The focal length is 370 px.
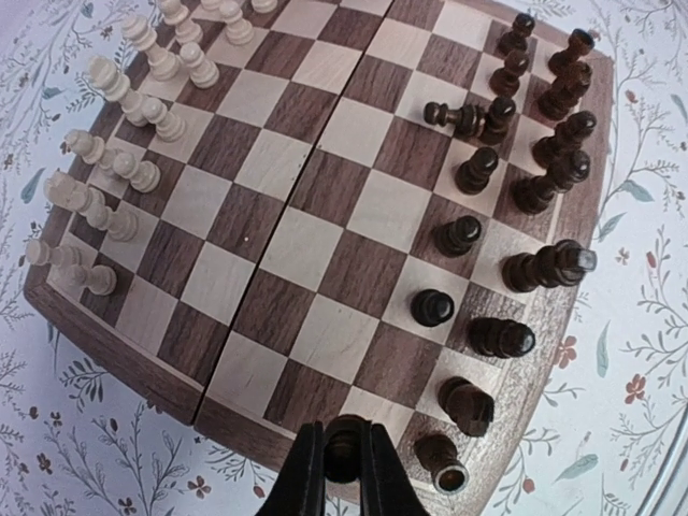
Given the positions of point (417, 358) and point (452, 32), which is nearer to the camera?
point (417, 358)

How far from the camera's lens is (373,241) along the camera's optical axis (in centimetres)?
15.8

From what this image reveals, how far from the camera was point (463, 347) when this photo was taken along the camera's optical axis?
14.9 centimetres

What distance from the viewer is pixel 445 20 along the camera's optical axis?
17.5cm

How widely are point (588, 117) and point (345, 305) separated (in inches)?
5.13

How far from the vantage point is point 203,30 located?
186 millimetres

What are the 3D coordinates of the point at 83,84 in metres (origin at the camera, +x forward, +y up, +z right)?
(0.219, 0.133, -0.203)

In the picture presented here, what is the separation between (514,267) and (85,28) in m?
0.378

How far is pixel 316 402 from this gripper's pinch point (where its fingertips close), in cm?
5.7

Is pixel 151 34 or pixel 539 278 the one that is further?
pixel 151 34

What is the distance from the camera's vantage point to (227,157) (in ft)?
0.556

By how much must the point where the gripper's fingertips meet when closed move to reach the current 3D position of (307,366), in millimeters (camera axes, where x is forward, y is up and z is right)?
(58, 3, -14)

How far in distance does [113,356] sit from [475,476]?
0.608 feet

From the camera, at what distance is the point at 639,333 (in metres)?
0.165

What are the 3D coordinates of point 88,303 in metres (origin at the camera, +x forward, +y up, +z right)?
(0.163, -0.027, -0.135)

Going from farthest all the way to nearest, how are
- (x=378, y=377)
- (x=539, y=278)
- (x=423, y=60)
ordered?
(x=423, y=60), (x=378, y=377), (x=539, y=278)

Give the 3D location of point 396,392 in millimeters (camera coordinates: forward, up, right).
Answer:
(147, -60, 23)

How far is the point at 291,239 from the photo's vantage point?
0.160 metres

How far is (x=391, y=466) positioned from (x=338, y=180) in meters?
0.124

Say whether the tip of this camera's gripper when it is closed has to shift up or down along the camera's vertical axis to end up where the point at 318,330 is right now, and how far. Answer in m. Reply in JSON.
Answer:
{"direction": "up", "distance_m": 0.019}

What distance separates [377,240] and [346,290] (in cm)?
2.6

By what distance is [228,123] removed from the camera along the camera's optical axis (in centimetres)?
17.3

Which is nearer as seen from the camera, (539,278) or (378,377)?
(539,278)

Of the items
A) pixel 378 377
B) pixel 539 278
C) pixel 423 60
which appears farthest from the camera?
pixel 423 60

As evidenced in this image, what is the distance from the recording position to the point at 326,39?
177 mm

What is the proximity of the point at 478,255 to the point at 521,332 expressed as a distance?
0.051 m

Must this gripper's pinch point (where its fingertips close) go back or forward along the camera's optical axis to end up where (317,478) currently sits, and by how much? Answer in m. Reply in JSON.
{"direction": "back", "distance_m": 0.028}
